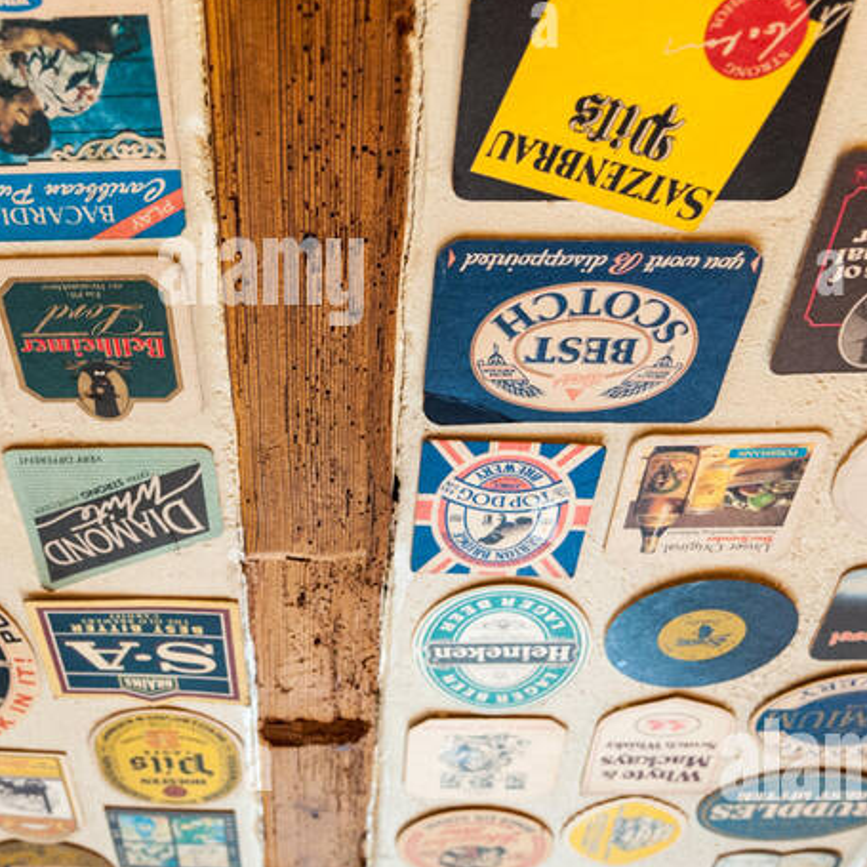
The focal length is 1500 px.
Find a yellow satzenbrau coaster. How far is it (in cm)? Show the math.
Location: (643, 86)
Edge pixels: (475, 166), (808, 12)
Apparent span = √((808 - 475)² + (166 - 12)²) = 367 px
Physical span ≈ 9.8 cm
Depth = focal length × physical span / apparent span = 1500 × 9.8 / 367 = 40.1 cm
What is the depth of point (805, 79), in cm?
39.6
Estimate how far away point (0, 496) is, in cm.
54.0
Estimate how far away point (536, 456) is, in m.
0.515
